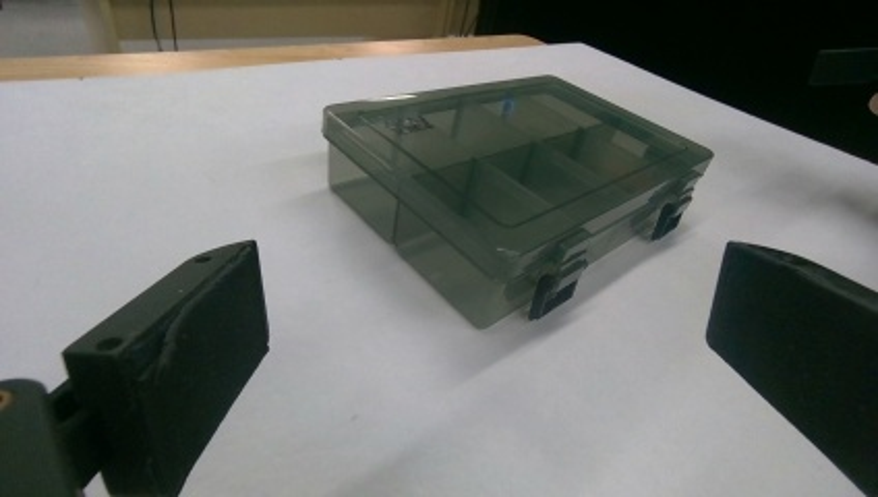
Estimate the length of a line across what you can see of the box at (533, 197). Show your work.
Actual size ~ 19.2 cm
Endpoints: (366, 221), (700, 175)
Size in pixels = sqrt((700 - 366)**2 + (221 - 175)**2) = 337 px
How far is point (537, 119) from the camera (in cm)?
28.3
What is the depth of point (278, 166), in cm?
26.4
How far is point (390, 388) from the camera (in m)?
0.165
